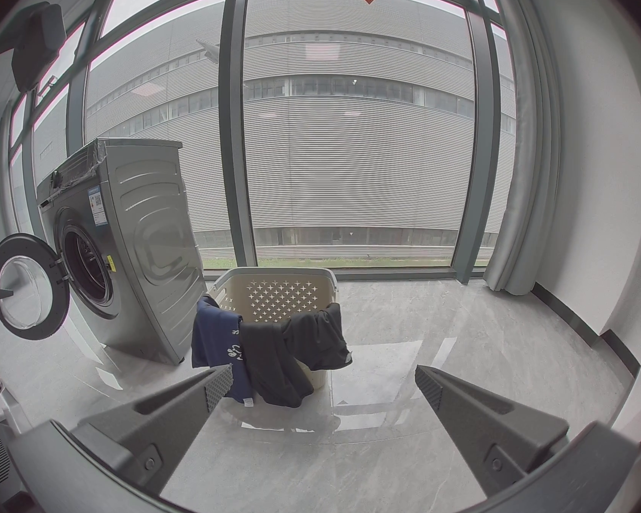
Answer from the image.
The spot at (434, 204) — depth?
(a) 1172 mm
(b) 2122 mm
(a) 1172 mm
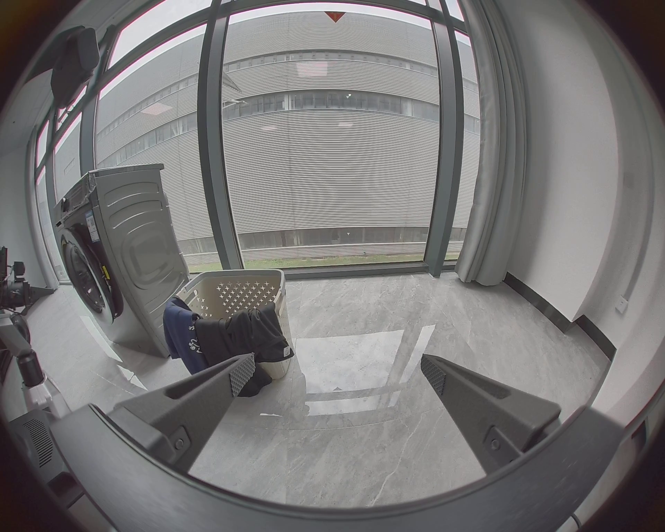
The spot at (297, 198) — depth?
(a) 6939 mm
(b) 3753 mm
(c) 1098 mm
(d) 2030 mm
(c) 1098 mm
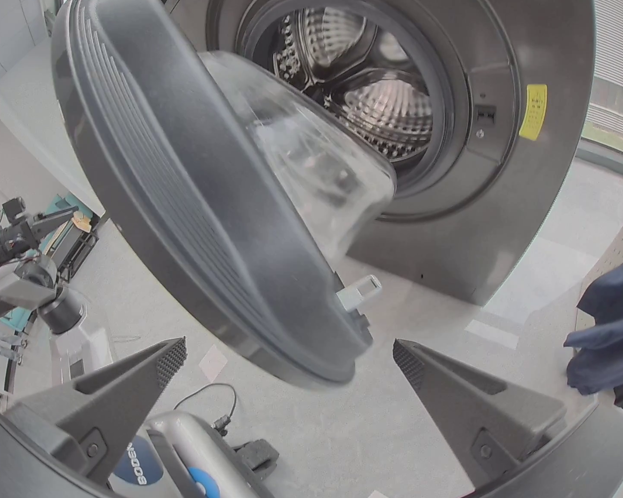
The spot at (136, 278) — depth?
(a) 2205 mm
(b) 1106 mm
(b) 1106 mm
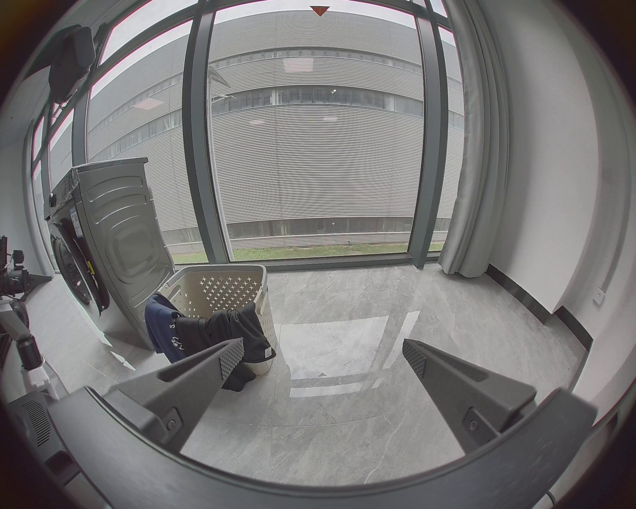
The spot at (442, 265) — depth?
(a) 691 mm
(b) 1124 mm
(b) 1124 mm
